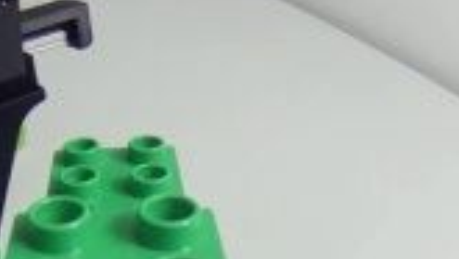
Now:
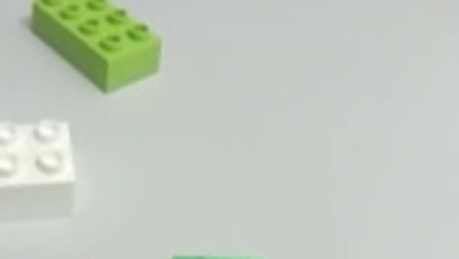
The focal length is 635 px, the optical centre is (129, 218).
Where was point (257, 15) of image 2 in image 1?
[89, 93]
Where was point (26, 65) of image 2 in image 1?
out of view
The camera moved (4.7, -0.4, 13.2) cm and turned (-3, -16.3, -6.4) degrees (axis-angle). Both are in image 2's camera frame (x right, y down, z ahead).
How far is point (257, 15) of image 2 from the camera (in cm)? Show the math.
Match in image 1: (89, 93)
Lens distortion: too large to triangulate
Depth ≈ 34.0 cm
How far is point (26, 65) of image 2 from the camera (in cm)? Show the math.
Match in image 1: out of view, so can't triangulate
Depth ≈ 29.4 cm
